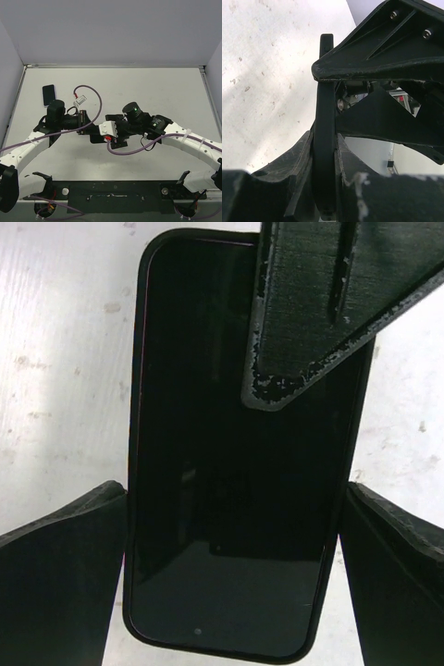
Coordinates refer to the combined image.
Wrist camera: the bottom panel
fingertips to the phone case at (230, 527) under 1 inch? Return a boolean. True
